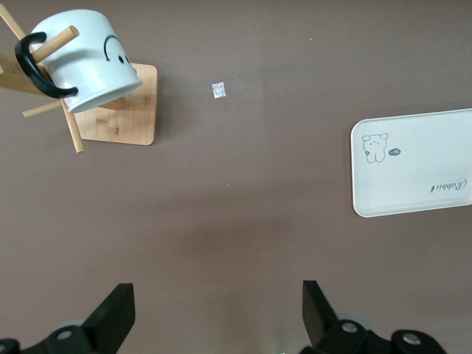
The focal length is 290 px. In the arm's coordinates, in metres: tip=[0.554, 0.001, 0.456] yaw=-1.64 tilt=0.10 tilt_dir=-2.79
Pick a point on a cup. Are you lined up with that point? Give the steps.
Cup: pixel (91, 71)
Spot straight below the gripper: (224, 170)
Offset right in the image ≈ -0.137 m
Offset up in the image ≈ 0.153 m
Image right, in the arm's axes = (cos(yaw), sin(yaw)) = (cos(-1.64), sin(-1.64)) = (-0.069, -0.998)
Image up, in the arm's axes = (-sin(yaw), cos(yaw)) = (0.998, -0.069)
Move = offset right * image right + offset up * image up = -0.137 * (-0.069, -0.998) + 0.153 * (0.998, -0.069) = (0.162, 0.126) m
Goal = tip + move = (0.554, 0.001) + (0.162, 0.126) = (0.716, 0.127) m
Distance to move = sqrt(0.162^2 + 0.126^2) = 0.205 m
Lined up (within 0.02 m)? 0.205 >= 0.02, so no
